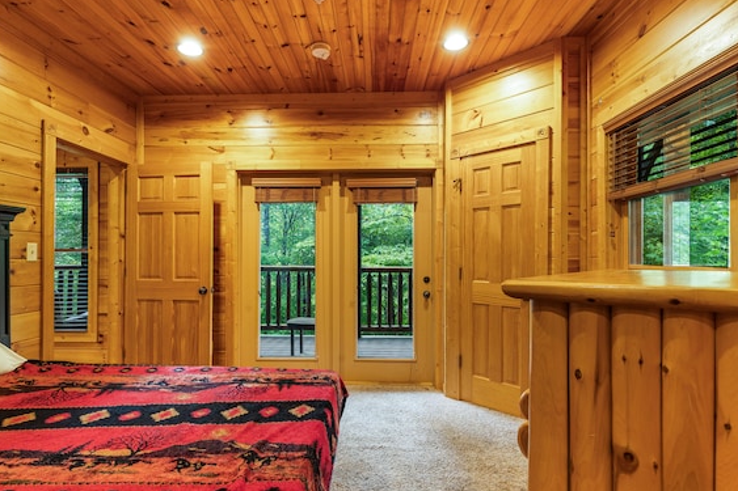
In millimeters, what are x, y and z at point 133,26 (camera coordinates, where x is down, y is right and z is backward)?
(-1463, -1579, -2476)

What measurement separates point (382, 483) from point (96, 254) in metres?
3.78

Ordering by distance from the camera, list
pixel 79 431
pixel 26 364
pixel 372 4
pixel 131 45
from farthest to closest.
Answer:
1. pixel 131 45
2. pixel 372 4
3. pixel 26 364
4. pixel 79 431

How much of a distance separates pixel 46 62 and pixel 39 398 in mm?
2389

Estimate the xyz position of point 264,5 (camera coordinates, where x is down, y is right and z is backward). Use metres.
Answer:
(-1.47, -0.64, -2.28)

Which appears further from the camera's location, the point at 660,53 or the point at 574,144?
the point at 574,144

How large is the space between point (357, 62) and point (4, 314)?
286 cm

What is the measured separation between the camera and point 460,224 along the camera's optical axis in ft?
10.4

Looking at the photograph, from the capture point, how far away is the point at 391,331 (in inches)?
144

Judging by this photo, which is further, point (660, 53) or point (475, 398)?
point (475, 398)

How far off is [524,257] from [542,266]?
139 millimetres

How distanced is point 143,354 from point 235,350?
0.78 metres

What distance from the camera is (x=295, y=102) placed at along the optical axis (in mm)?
3487

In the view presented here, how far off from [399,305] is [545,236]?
1544mm

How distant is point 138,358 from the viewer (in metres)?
3.27

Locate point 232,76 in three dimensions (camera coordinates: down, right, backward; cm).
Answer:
(-144, -117, -317)

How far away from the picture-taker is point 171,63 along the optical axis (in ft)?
9.67

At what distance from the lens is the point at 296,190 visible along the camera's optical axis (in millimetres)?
3564

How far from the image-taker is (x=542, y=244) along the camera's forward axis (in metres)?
2.75

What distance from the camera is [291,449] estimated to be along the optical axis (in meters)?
1.05

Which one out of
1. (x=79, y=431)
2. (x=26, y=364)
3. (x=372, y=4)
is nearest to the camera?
(x=79, y=431)

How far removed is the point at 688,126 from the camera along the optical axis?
183 centimetres

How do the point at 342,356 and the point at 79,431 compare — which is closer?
the point at 79,431
